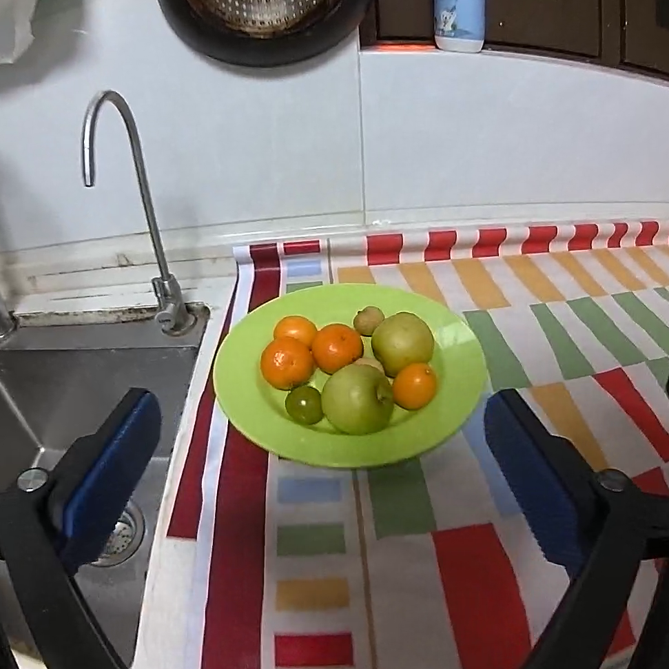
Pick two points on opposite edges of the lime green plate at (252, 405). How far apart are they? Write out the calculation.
True span ≈ 21.5 cm
Edges: (213, 375), (485, 375)
Span in pixels = 485 − 213 = 272 px
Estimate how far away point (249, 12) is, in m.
0.34
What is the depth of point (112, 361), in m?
0.41
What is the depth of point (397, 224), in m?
0.50
